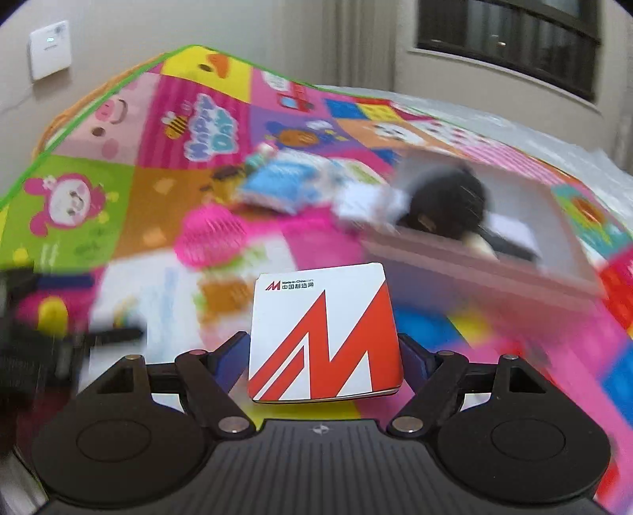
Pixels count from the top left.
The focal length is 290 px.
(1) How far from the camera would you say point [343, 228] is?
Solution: It's roughly 307 millimeters from the lens.
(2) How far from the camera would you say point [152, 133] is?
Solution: It's roughly 386 millimeters from the lens.
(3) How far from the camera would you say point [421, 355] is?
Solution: It's roughly 102 millimeters from the lens.
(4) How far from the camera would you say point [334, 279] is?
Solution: It's roughly 143 millimeters from the lens.
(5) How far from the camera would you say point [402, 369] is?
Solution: It's roughly 116 millimeters from the lens.
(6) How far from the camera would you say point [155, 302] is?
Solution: It's roughly 229 millimeters from the lens.
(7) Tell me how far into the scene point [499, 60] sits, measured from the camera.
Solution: Estimated at 1352 millimeters.
